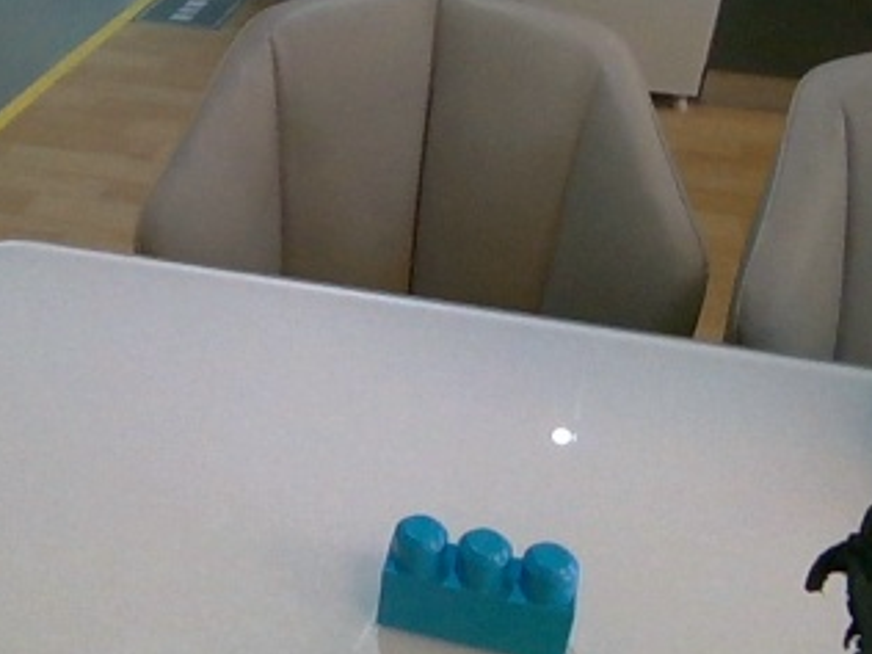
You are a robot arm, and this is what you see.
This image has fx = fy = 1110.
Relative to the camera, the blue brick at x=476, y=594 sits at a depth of 53.5 centimetres.
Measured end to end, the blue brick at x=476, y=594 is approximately 9.2 centimetres.
